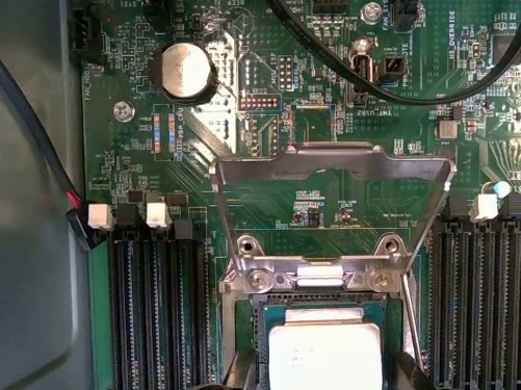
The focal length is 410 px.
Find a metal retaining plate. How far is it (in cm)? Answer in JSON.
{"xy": [332, 159], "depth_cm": 9.7}
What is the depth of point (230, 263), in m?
0.16
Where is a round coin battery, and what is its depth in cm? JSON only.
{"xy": [185, 73], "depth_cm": 15.1}
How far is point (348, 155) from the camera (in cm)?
9.6
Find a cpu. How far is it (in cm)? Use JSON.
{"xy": [324, 374], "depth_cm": 14.5}
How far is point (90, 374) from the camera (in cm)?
16.4
